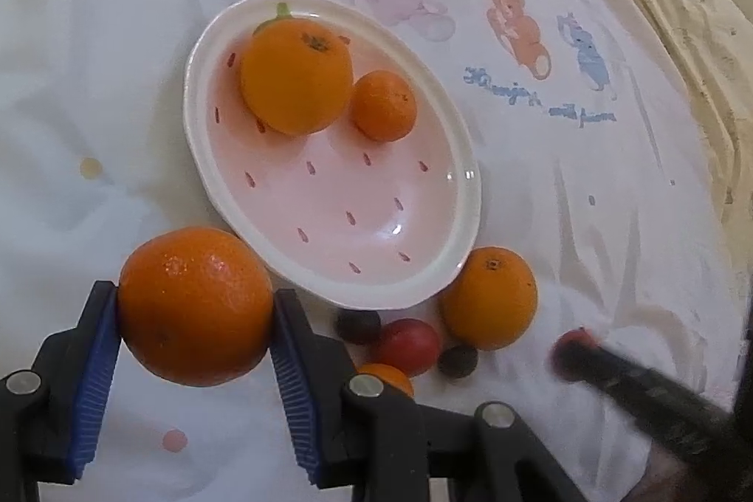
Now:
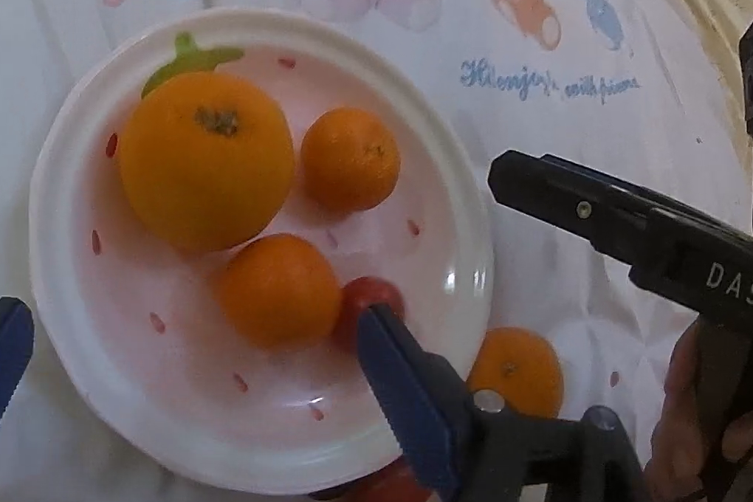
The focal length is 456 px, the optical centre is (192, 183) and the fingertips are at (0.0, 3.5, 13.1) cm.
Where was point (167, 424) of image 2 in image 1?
[262, 239]
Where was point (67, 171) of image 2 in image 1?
[206, 65]
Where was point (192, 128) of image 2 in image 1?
[298, 43]
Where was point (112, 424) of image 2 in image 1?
[229, 222]
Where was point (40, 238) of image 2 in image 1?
[187, 97]
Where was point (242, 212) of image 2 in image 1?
[323, 103]
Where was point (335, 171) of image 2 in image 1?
[375, 103]
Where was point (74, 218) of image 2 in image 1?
[207, 96]
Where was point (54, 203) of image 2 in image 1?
[198, 82]
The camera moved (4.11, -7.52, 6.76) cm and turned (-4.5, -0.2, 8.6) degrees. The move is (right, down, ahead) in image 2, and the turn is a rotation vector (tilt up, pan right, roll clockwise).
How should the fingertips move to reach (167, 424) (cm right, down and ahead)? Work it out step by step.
Match in image 1: (262, 239)
Lens distortion: too large to triangulate
Depth by eye ≈ 13.4 cm
Right of the camera ≈ -0.8 cm
Down from the camera ≈ 7.9 cm
Offset = (right, down, depth) − fingertips = (-0.8, 7.9, 13.4) − (0.0, 3.5, 13.1) = (-0.8, 4.4, 0.3) cm
Between the fingers? no
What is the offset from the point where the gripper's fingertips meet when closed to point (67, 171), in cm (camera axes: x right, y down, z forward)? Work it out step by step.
Match in image 1: (206, 65)
Lens distortion: small
Without the rotation = (206, 65) rotated by (4.5, 0.2, -8.6) degrees = (187, 25)
Disparity in y = 25 − 171 = -146 px
Pixels from centre = 25 − 183 = -158 px
Depth = (focal length × move down − pixels from centre × move ahead) ÷ disparity = (456 × (-7.52) − (-158) × 6.76) ÷ (-146) = (-3429.12 − (-1068.08)) ÷ (-146) = -2361.04 ÷ (-146) = 16.2 cm
Right of the camera ≈ -4.6 cm
Down from the camera ≈ -0.4 cm
Offset = (right, down, depth) − fingertips = (-4.6, -0.4, 16.2) − (0.0, 3.5, 13.1) = (-4.6, -3.9, 3.1) cm
Between the fingers? no
